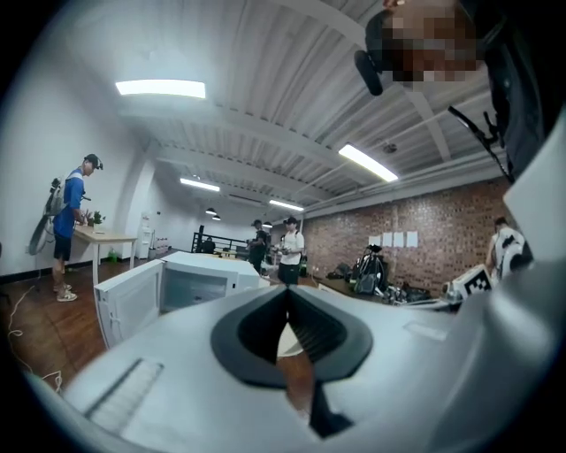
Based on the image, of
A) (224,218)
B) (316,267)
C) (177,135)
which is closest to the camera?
(177,135)

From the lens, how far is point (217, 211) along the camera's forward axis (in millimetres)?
5000

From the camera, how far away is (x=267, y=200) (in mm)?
5056

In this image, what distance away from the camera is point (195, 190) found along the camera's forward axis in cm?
447.3

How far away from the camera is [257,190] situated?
4844mm

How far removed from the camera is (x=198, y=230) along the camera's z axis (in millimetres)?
4721

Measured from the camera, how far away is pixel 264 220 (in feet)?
18.029

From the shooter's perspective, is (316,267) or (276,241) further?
(276,241)

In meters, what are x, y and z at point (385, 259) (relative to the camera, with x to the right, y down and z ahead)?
(2.143, 0.818, 2.349)

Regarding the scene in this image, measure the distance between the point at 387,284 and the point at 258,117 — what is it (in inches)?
111.25

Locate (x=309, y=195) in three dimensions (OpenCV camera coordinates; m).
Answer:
(0.746, -0.730, 3.791)

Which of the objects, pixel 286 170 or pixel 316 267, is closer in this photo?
pixel 286 170

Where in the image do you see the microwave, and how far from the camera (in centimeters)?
(191, 281), 50.6 centimeters

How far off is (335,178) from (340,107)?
77.70 inches

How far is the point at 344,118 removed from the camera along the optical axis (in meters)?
1.503

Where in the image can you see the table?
[113,236]

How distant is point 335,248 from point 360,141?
2933 mm

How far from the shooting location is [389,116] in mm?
1230

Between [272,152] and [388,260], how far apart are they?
10.855 feet
